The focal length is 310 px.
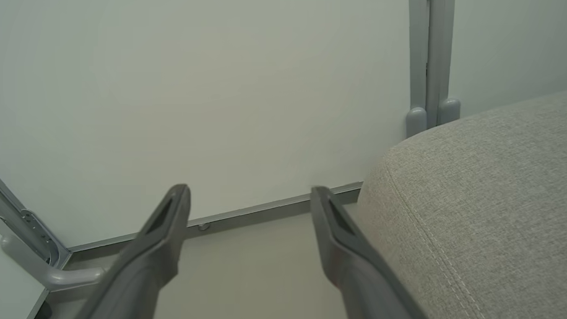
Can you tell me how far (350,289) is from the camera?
0.253ft

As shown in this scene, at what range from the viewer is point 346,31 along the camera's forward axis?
564mm

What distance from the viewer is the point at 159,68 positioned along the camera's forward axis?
0.552 m

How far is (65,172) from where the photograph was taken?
643 millimetres

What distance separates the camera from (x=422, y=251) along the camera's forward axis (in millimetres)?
285

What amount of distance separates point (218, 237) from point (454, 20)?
27.14 inches

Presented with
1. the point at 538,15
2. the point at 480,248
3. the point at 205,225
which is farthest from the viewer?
the point at 205,225

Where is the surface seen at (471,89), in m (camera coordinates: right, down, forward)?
(0.367, -0.137, 0.650)

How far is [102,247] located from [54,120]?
42.0cm

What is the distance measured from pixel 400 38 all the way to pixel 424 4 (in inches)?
2.51

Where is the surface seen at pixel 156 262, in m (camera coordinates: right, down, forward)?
(-0.034, 0.028, 0.077)

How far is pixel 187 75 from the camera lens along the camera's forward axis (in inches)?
22.32

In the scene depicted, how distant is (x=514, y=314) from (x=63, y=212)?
2.851ft

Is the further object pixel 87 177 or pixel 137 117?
pixel 87 177

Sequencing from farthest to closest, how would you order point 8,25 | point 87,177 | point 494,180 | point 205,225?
1. point 205,225
2. point 87,177
3. point 8,25
4. point 494,180

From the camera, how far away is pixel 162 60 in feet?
1.791

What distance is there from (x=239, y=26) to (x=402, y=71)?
0.319 meters

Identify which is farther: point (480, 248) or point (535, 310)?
point (480, 248)

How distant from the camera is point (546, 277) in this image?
0.216 meters

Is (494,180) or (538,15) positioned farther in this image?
(538,15)

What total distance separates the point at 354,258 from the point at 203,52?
545 mm

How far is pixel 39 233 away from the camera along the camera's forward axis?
70.1cm

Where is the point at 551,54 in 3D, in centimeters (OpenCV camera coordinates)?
(50.1, -19.7, 62.8)
